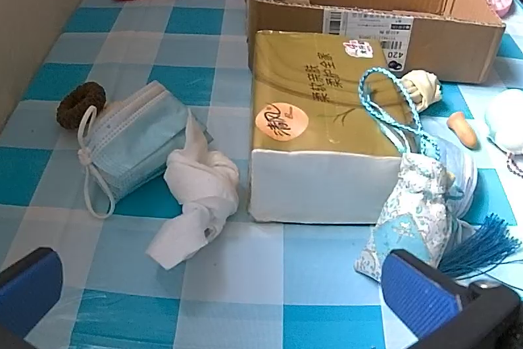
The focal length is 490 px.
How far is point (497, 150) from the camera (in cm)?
34.9
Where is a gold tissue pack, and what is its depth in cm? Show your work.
Pixel: (320, 123)
Edges: (253, 125), (382, 130)
Size in pixels = sqrt((382 - 253)**2 + (130 - 125)**2) = 129 px
True size ~ 7.5 cm
Distance = focal length * true size / size in pixels = 490 * 7.5 / 129 = 28.5 cm
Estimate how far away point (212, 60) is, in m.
0.439
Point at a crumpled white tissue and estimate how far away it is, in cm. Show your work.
Pixel: (198, 205)
Edges: (168, 188), (237, 204)
Size in pixels = sqrt((237 - 168)**2 + (204 - 188)**2) = 71 px
True size ~ 4.2 cm
Distance = focal length * true size / size in pixels = 490 * 4.2 / 71 = 29.0 cm
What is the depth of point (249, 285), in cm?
26.8
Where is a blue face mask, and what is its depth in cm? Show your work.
Pixel: (132, 143)
Edges: (100, 113), (153, 178)
Size in pixels = sqrt((153 - 100)**2 + (178 - 113)**2) = 84 px
True size ~ 5.4 cm
Distance = focal length * true size / size in pixels = 490 * 5.4 / 84 = 31.5 cm
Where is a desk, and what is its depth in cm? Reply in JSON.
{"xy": [228, 327], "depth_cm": 24.7}
